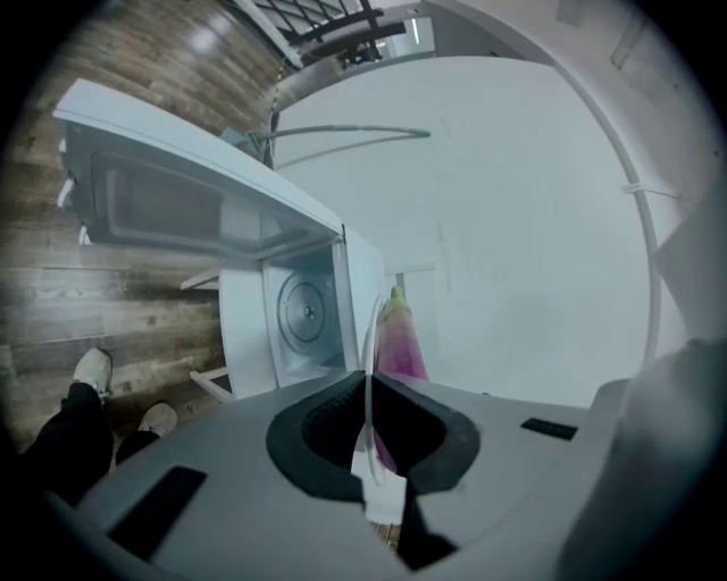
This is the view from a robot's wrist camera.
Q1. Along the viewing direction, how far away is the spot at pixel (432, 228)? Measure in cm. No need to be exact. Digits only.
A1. 55

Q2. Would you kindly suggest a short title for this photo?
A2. Gripper beside an open microwave

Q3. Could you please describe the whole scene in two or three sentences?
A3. A gripper with dark-lined jaws is seen from above, holding a thin, pale, curved item, with a pink and green object just beyond it. Beside it, a white microwave-like appliance stands with its door open next to a large pale surface. A wood-look floor and a person's dark trousers and light shoes are visible on the left.

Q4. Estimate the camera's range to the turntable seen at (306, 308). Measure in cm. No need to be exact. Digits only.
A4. 47

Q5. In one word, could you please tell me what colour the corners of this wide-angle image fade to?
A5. Black

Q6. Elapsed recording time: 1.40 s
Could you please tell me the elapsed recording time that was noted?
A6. 1.40 s

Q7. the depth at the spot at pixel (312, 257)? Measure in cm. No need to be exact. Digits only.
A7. 39

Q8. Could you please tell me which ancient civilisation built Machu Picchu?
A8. The Inca

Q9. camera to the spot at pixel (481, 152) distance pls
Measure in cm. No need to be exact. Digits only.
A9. 48

